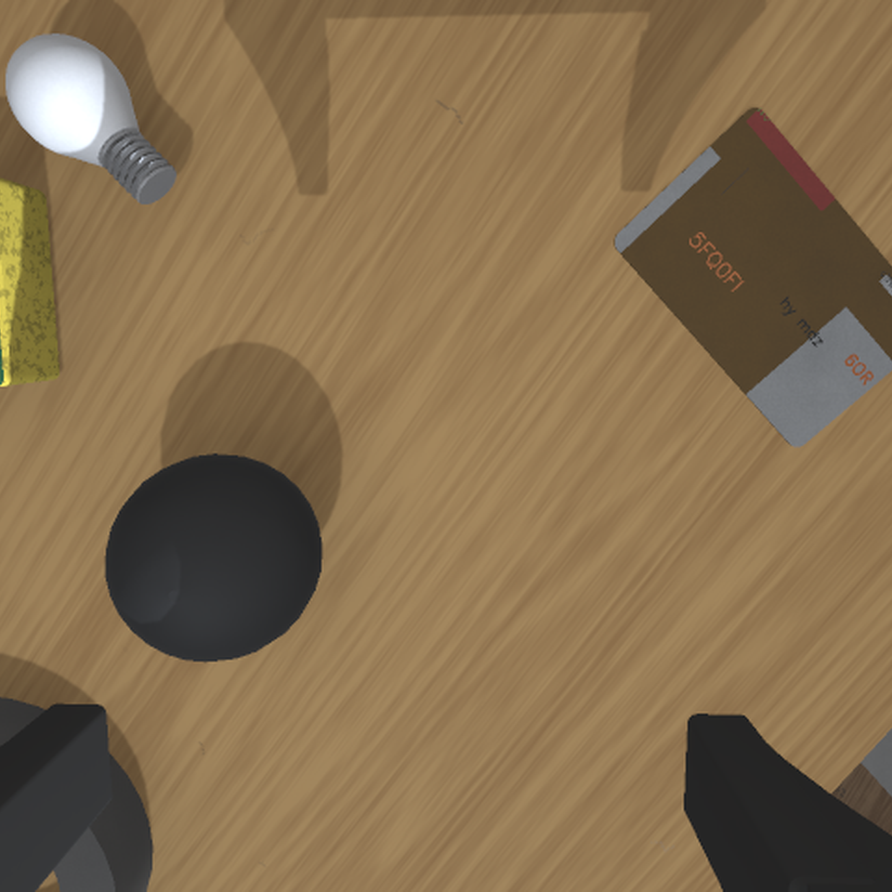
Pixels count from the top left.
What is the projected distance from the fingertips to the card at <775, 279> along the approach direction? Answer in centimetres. About 11.9 cm.
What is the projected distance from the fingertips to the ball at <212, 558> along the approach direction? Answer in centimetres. About 6.9 cm.
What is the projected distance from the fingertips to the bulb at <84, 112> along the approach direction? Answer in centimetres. About 9.2 cm.
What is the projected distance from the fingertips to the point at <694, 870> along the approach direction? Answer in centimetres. About 13.1 cm.
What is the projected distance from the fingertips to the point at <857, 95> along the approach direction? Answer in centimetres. About 11.7 cm.
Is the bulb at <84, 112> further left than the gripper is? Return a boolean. True
